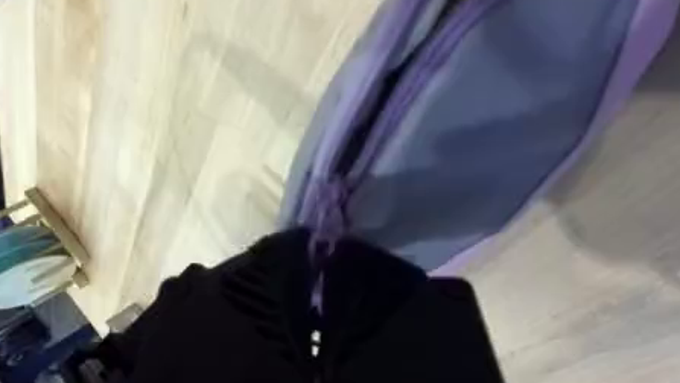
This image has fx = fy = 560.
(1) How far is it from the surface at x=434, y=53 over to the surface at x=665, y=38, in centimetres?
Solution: ~8.0 cm
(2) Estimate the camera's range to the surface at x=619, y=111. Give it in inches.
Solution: ~8.5 in
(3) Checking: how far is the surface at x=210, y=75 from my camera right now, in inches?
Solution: ~14.4 in
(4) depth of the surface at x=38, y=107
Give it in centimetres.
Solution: ~58.4 cm
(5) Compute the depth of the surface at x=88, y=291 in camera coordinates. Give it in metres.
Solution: ~0.755 m
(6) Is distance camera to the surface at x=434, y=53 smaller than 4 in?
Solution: no
